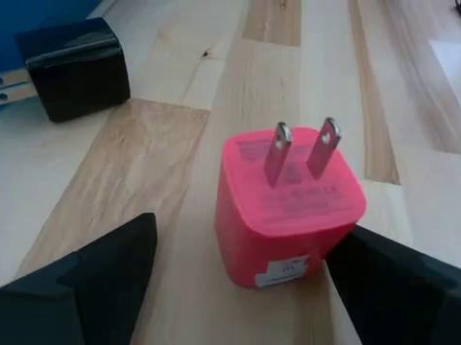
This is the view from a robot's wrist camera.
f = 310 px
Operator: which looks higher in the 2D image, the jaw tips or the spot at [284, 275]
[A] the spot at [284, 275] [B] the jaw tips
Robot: B
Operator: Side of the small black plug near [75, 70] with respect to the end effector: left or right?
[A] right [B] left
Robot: B
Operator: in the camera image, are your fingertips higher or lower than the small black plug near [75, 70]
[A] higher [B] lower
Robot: B
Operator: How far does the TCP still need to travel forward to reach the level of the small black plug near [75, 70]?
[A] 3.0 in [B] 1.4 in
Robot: B
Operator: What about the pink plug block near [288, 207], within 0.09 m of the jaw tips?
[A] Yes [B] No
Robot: A
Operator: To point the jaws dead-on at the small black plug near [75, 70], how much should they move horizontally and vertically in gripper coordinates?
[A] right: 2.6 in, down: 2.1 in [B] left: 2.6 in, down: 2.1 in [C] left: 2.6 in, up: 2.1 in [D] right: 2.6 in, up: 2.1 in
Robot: C
